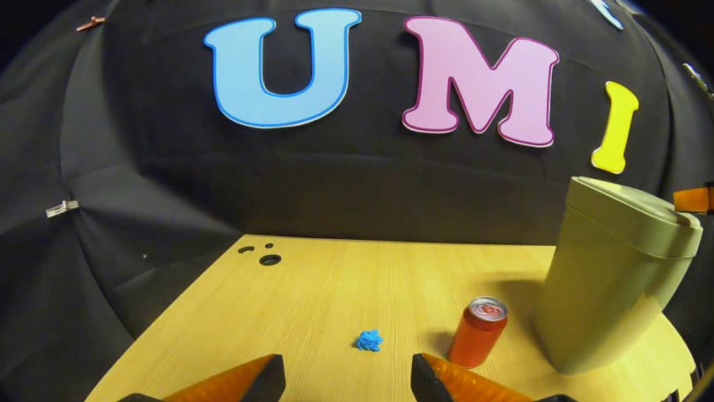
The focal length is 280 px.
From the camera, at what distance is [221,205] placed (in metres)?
0.64

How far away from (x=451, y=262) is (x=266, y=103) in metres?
0.58

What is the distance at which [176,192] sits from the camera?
60.3 centimetres

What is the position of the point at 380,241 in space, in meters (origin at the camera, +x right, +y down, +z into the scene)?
(0.060, 0.115, 0.683)

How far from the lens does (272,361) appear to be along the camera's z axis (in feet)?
0.40

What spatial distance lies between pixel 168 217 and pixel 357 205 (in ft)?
1.66

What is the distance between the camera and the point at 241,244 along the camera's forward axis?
68.0cm

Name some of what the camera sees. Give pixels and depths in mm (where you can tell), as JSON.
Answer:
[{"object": "pale green bin", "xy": [608, 284]}, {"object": "small blue crumpled paper", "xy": [370, 341], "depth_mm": 341}, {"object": "wooden desktop", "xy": [312, 299], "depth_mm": 465}, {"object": "orange pop can", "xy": [477, 332], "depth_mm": 275}]

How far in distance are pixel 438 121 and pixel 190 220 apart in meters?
0.66

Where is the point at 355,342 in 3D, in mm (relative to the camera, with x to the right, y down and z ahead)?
(0, 241, 357)

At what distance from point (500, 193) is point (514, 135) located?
0.16 m

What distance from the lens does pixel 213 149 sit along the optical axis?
56.3 centimetres

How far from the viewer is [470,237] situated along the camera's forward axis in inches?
25.88

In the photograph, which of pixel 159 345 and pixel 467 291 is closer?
pixel 159 345

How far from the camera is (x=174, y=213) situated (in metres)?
0.60

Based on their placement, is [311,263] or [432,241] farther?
[432,241]

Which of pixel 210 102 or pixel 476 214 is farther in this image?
pixel 476 214

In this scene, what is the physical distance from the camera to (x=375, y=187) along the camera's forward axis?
609 millimetres
